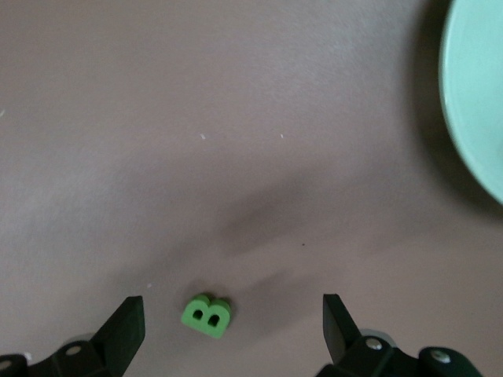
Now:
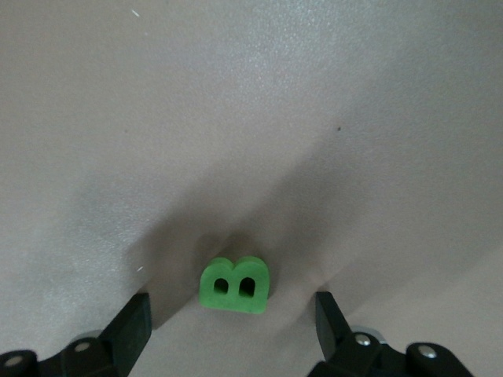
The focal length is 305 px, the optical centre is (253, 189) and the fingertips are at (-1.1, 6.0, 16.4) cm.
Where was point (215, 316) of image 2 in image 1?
[187, 330]
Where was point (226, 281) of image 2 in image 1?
[202, 312]
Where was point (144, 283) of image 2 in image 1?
[141, 291]
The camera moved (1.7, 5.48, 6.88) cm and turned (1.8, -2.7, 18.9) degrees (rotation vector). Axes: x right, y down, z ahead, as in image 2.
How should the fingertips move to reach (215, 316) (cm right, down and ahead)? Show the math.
In image 1: (187, 330)
Lens distortion: small
Without the rotation = (187, 330) rotated by (-1.8, 2.7, -18.9) degrees = (252, 353)
Shift in x = 252 - 215 = 37 px
Pixels from centre = 252 - 253 = -1 px
Depth = (focal length * move right - pixels from centre * move ahead) / shift = (305 * 1.7 - (-1) * 6.88) / 37 = (518.5 - (-6.88)) / 37 = 525.38 / 37 = 14.2 cm
Right of the camera = (x - centre x) * depth / focal length = (215 - 253) * 14.2 / 305 = -1.8 cm
Down from the camera = (y - centre y) * depth / focal length = (316 - 189) * 14.2 / 305 = 5.9 cm
From the fingertips = (right, down, depth) - fingertips = (-1.8, 5.9, 14.2) - (-1.1, 6.0, 16.4) = (-0.7, -0.1, -2.2) cm
Between the fingers? yes
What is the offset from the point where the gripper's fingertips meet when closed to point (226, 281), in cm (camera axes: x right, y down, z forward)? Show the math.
In image 1: (202, 312)
Lens distortion: small
Without the rotation = (202, 312) rotated by (-1.8, 2.7, -18.9) degrees = (260, 330)
Shift in y = 330 - 281 = 49 px
Pixels from centre = 330 - 189 = 141 px
Depth = (focal length * move down - pixels from centre * move ahead) / shift = (305 * 5.48 - 141 * 6.88) / 49 = (1671.4 - 970.08) / 49 = 701.32 / 49 = 14.3 cm
Right of the camera = (x - centre x) * depth / focal length = (226 - 253) * 14.3 / 305 = -1.3 cm
Down from the camera = (y - centre y) * depth / focal length = (281 - 189) * 14.3 / 305 = 4.3 cm
From the fingertips = (right, down, depth) - fingertips = (-1.3, 4.3, 14.3) - (-1.1, 6.0, 16.4) = (-0.2, -1.7, -2.1) cm
Between the fingers? no
